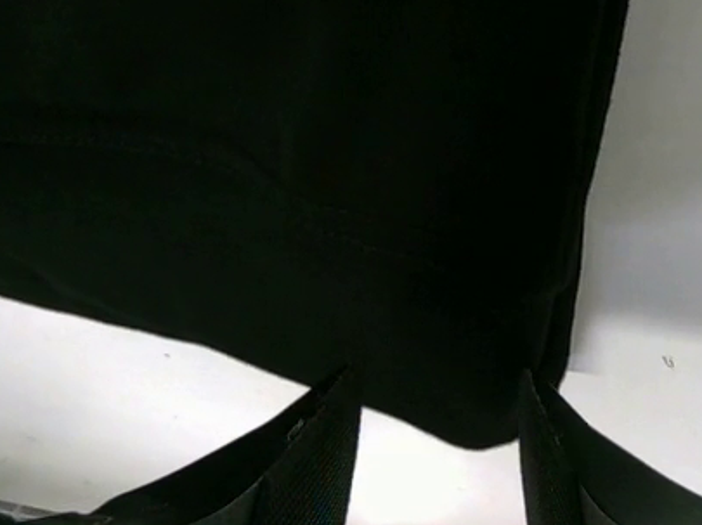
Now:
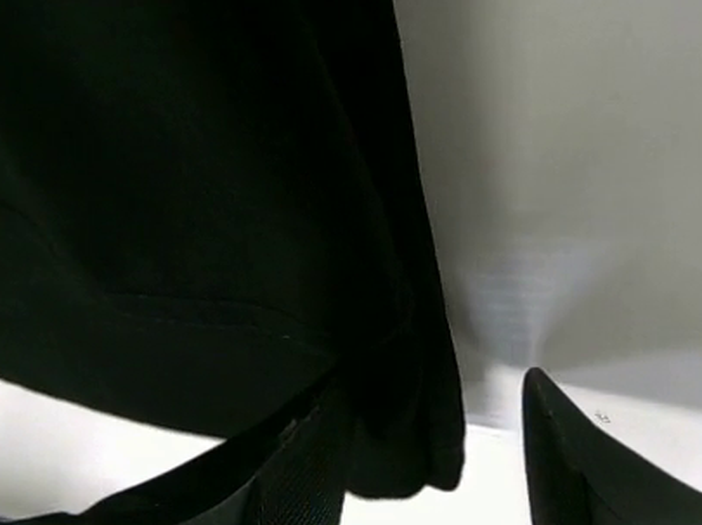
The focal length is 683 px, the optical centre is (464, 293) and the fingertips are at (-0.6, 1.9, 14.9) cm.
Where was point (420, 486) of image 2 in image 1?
[497, 436]
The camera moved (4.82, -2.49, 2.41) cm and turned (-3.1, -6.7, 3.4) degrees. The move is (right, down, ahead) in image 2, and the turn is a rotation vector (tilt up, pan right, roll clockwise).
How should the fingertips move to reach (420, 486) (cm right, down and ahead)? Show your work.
In image 1: (497, 436)
Lens distortion: small
With the camera's turn undone = (497, 436) rotated by (3.1, 6.7, -3.4) degrees = (585, 395)
Parallax in x = 585 - 420 = 165 px
Pixels from centre = 585 - 464 = 121 px
Depth = (focal length × move right - pixels from centre × move ahead) / parallax = (683 × 4.82 - 121 × 2.41) / 165 = (3292.06 - 291.61) / 165 = 3000.45 / 165 = 18.2 cm
Right of the camera = (x - centre x) × depth / focal length = (420 - 464) × 18.2 / 683 = -1.2 cm
Down from the camera = (y - centre y) × depth / focal length = (486 - 293) × 18.2 / 683 = 5.1 cm
From the fingertips = (right, down, depth) - fingertips = (-1.2, 5.1, 18.2) - (-0.6, 1.9, 14.9) = (-0.6, 3.2, 3.3) cm
Between the fingers? no
